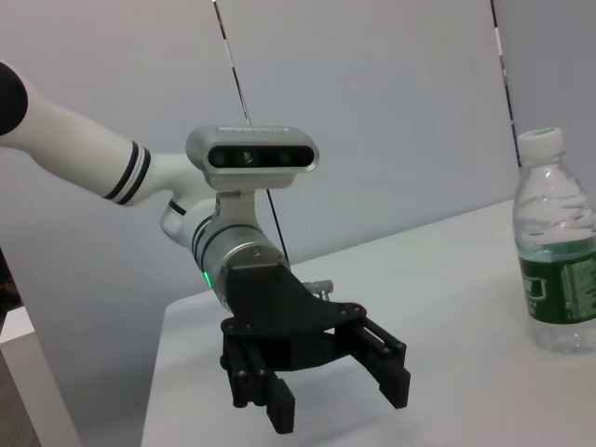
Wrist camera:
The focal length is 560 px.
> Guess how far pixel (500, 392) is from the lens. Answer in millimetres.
That's 428 millimetres.
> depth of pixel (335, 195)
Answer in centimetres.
It's about 88.1 centimetres away.
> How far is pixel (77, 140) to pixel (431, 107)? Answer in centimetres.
It comes to 58.0 centimetres.
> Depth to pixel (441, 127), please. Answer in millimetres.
879 millimetres or so.
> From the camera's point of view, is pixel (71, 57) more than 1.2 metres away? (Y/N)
N
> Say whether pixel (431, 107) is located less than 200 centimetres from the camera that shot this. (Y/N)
Y
